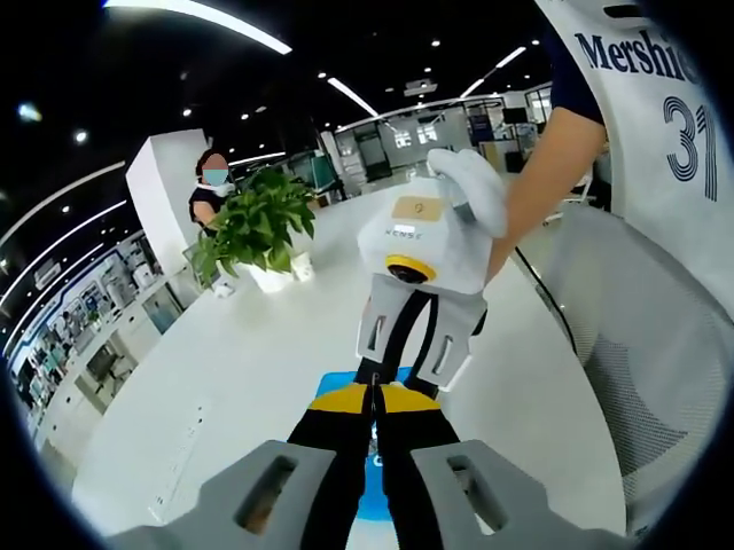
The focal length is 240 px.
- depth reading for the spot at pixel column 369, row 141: 189.1 inches
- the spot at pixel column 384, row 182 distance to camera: 203.8 inches
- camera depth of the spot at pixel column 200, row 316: 27.9 inches
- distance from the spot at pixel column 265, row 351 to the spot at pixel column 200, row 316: 19.3 inches
